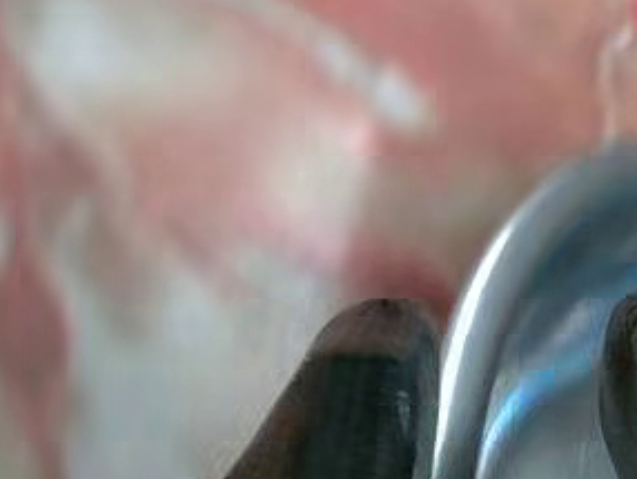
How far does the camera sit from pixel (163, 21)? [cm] approximately 18 cm
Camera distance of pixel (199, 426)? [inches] approximately 6 in
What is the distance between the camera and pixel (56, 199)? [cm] approximately 15 cm
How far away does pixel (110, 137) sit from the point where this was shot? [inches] approximately 6 in
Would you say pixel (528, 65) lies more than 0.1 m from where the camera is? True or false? true
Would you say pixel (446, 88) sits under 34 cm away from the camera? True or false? true
